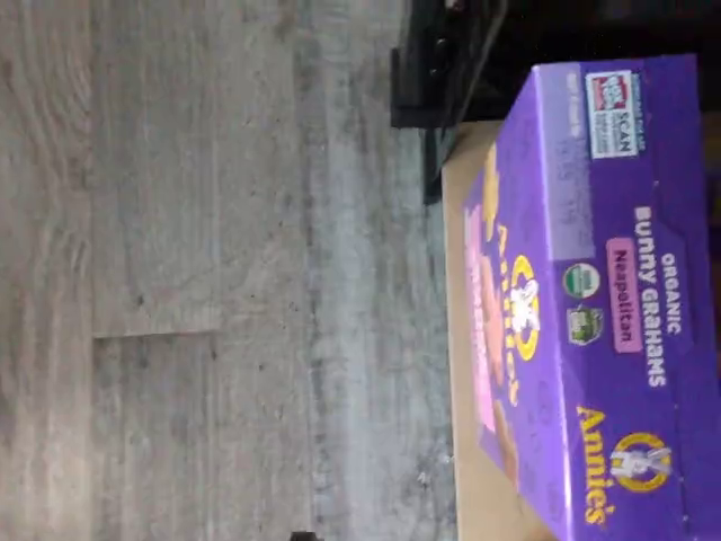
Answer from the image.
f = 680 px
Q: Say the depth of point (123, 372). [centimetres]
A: About 45.2 centimetres from the camera.
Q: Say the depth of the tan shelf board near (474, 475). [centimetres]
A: About 38.4 centimetres from the camera.
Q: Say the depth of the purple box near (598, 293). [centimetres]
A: About 19.0 centimetres from the camera.
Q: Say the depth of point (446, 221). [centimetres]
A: About 39.8 centimetres from the camera.
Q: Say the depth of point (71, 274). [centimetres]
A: About 46.0 centimetres from the camera.
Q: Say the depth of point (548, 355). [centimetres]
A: About 19.7 centimetres from the camera.
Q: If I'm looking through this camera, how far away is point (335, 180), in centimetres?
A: The depth is 47.2 centimetres.
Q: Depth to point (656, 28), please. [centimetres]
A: 34.6 centimetres or so.
